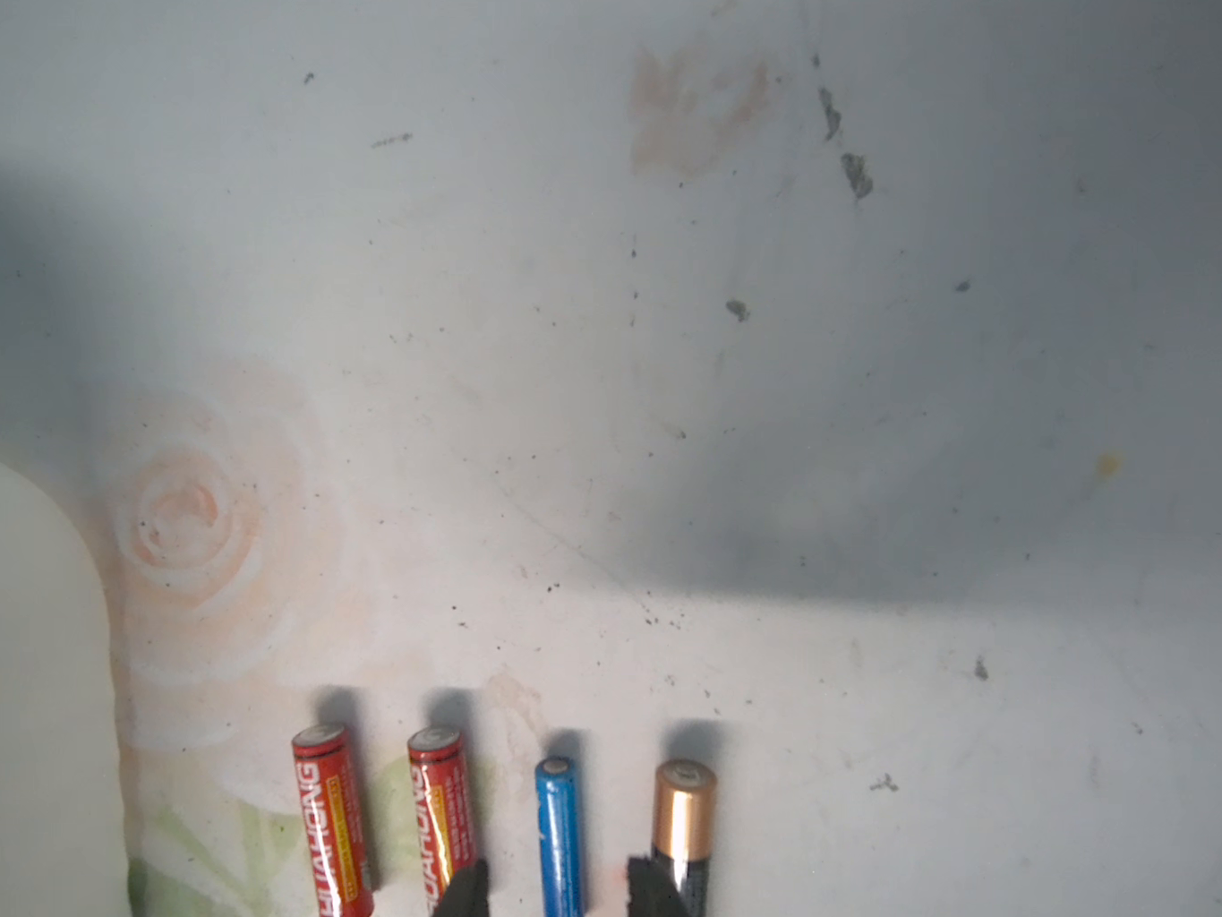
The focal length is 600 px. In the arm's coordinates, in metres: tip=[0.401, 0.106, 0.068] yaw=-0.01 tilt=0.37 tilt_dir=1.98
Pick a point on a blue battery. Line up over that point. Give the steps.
Blue battery: at (556, 776)
Where the gripper would land: (574, 725)
Offset right in the picture ≈ -0.004 m
Offset up in the picture ≈ -0.009 m
Picture right, in the arm's axes = (cos(yaw), sin(yaw)) = (cos(-0.01), sin(-0.01)) = (1.000, -0.010)
Picture up, in the arm's axes = (-sin(yaw), cos(yaw)) = (0.010, 1.000)
Move = offset right · picture right + offset up · picture up = -0.004 · (1.000, -0.010) + (-0.009) · (0.010, 1.000) = (-0.004, -0.009) m
New position = tip + move = (0.401, 0.106) + (-0.004, -0.009) = (0.397, 0.097) m
Distance to move = √((-0.004)² + (-0.009)²) = 0.010 m
Lined up to begin with (within 0.02 m)? 0.010 < 0.02, so yes
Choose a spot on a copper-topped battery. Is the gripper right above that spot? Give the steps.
Copper-topped battery: at (681, 776)
Where the gripper would land: (574, 725)
Offset right in the picture ≈ 0.025 m
Offset up in the picture ≈ -0.006 m
Picture right, in the arm's axes = (cos(yaw), sin(yaw)) = (cos(-0.01), sin(-0.01)) = (1.000, -0.010)
Picture up, in the arm's axes = (-sin(yaw), cos(yaw)) = (0.010, 1.000)
Move = offset right · picture right + offset up · picture up = 0.025 · (1.000, -0.010) + (-0.006) · (0.010, 1.000) = (0.025, -0.006) m
New position = tip + move = (0.401, 0.106) + (0.025, -0.006) = (0.426, 0.100) m
Distance to move = √(0.025² + (-0.006)²) = 0.026 m
Lined up (within 0.02 m)? 0.026 ≥ 0.02, so no
